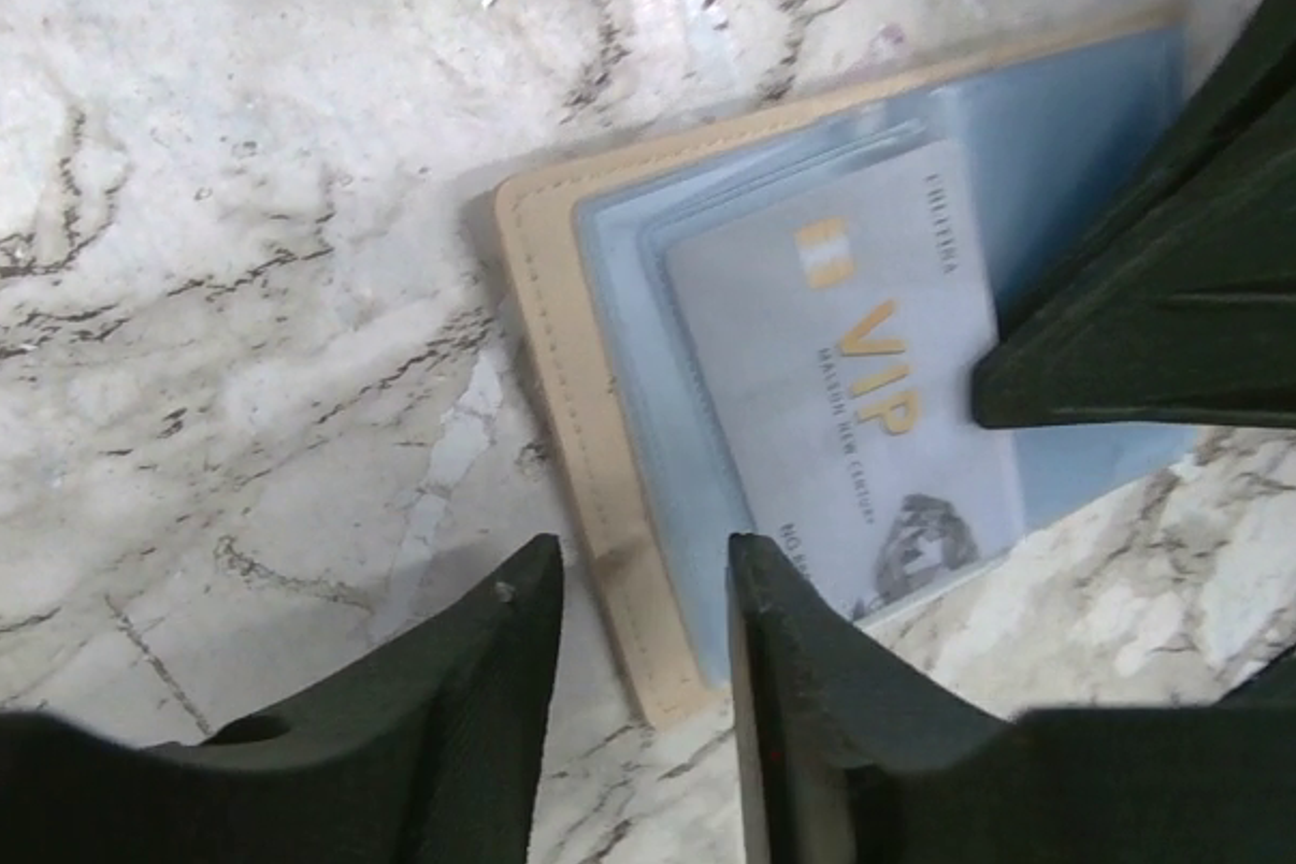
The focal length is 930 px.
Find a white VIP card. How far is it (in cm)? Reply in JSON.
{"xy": [830, 286], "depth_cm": 16.1}
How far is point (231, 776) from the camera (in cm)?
4.3
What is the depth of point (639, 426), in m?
0.161
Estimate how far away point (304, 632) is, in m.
0.148
